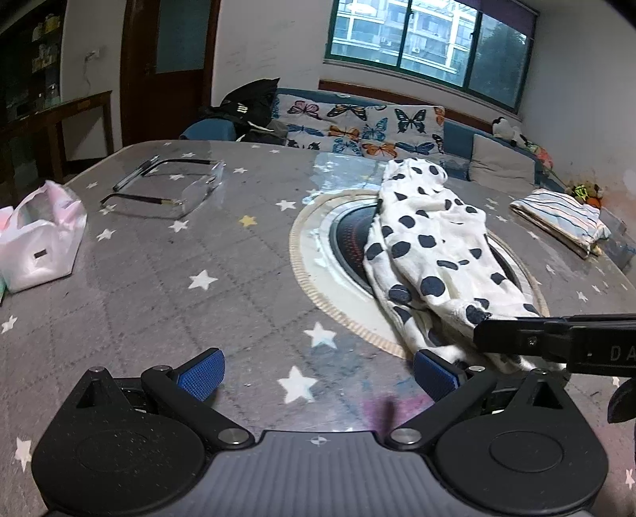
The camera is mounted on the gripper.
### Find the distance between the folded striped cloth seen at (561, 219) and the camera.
~0.456 m

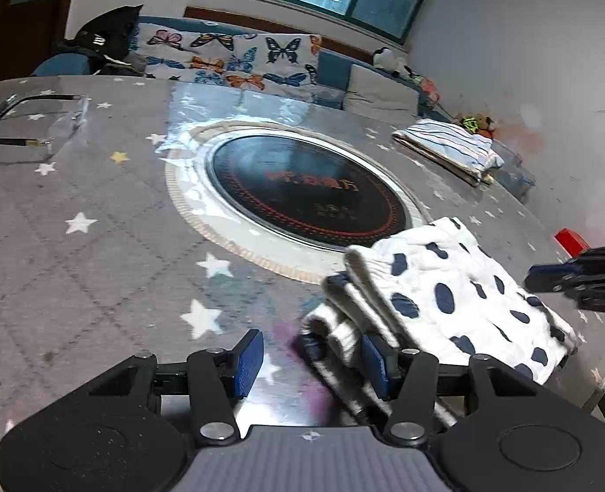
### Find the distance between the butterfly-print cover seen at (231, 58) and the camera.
~1.665 m

